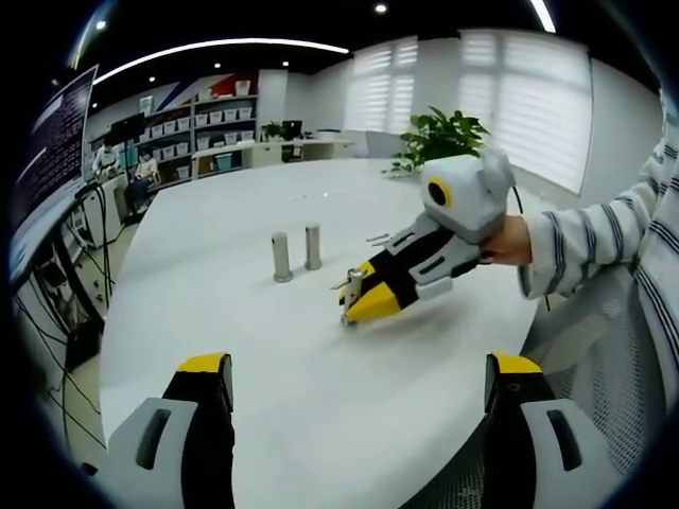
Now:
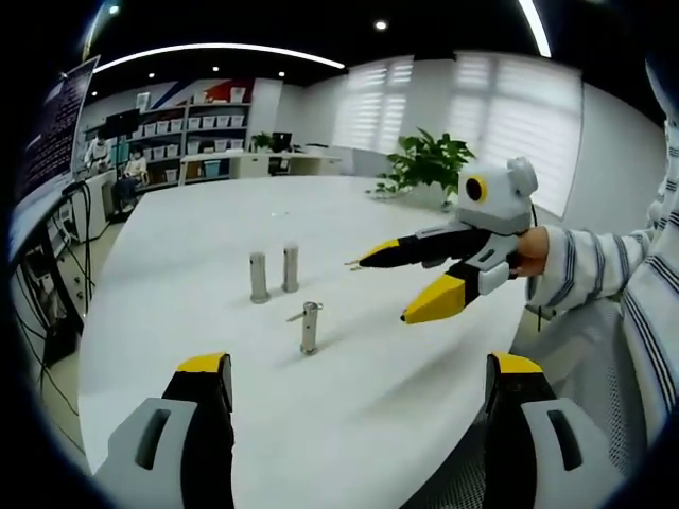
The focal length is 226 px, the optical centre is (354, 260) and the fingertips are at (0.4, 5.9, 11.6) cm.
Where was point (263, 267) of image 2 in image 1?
[285, 247]
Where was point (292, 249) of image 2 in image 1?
[313, 227]
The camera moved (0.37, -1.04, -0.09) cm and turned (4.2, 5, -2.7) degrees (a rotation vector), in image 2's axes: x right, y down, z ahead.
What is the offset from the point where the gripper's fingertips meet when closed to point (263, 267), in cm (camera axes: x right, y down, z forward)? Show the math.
In image 1: (285, 247)
Lens distortion: small
With the camera's turn undone = (285, 247) rotated by (-4.2, -5, 2.7) degrees = (263, 260)
Disparity in y = 260 − 267 = -7 px, too small to triangulate
Depth by eye ≈ 25.8 cm
Right of the camera ≈ -11.1 cm
Down from the camera ≈ 0.9 cm
From the fingertips = (right, down, depth) − fingertips = (-11.1, 0.9, 25.8) − (0.4, 5.9, 11.6) = (-11.5, -5.0, 14.2) cm
Between the fingers? no
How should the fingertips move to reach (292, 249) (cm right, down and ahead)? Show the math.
In image 1: (313, 227)
Lens distortion: small
With the camera's turn undone = (313, 227) rotated by (-4.2, -5, 2.7) degrees = (294, 241)
Disparity in y = 241 − 249 = -8 px, too small to triangulate
Depth by eye ≈ 28.0 cm
Right of the camera ≈ -7.9 cm
Down from the camera ≈ -1.3 cm
From the fingertips = (right, down, depth) − fingertips = (-7.9, -1.3, 28.0) − (0.4, 5.9, 11.6) = (-8.3, -7.2, 16.4) cm
Between the fingers? no
